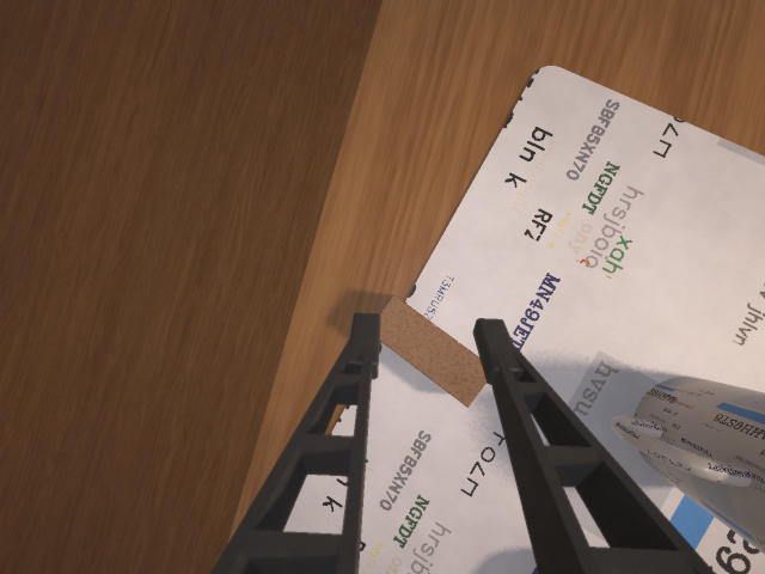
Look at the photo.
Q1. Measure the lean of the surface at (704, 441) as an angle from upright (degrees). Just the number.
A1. 2

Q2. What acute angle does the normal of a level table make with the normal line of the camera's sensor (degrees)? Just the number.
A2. 7

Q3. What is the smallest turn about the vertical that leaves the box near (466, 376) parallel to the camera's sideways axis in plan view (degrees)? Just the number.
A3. 36

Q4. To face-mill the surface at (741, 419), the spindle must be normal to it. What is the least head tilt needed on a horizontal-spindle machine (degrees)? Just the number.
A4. 1

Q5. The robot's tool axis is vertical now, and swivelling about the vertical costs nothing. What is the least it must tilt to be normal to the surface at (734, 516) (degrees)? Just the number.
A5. 88

